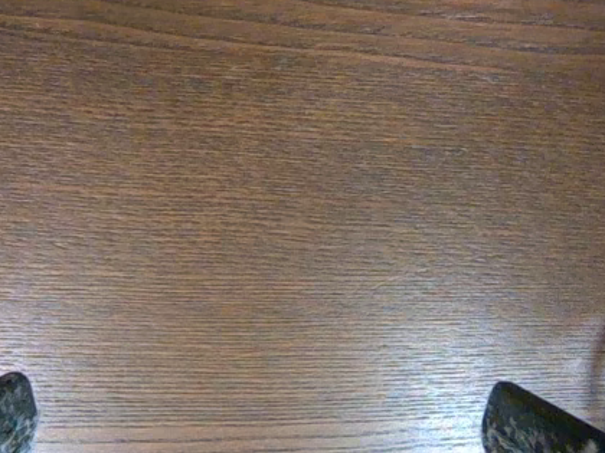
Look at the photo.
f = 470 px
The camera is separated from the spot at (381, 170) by 156 millimetres.
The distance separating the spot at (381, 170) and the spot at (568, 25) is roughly 70 millimetres.
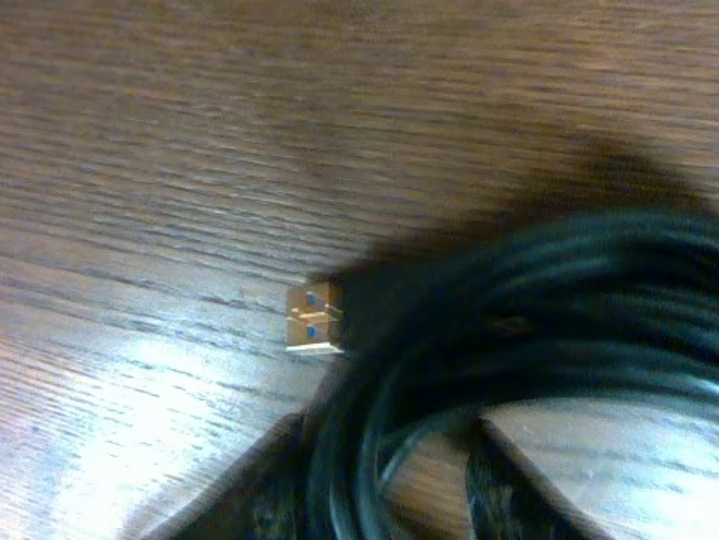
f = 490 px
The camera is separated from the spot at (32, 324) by 131 millimetres.
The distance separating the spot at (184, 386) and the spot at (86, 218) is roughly 45 millimetres.
